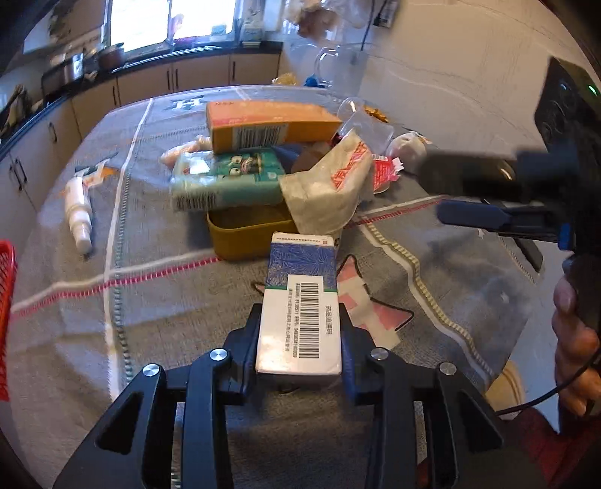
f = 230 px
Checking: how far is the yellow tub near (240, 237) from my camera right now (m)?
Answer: 0.137 m
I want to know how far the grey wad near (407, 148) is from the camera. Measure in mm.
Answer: 250 mm
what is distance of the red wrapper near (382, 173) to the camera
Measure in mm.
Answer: 241 mm
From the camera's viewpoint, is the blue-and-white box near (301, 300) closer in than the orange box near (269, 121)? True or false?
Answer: true
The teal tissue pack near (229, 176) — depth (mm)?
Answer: 135 mm
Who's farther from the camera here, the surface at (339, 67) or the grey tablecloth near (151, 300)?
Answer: the surface at (339, 67)
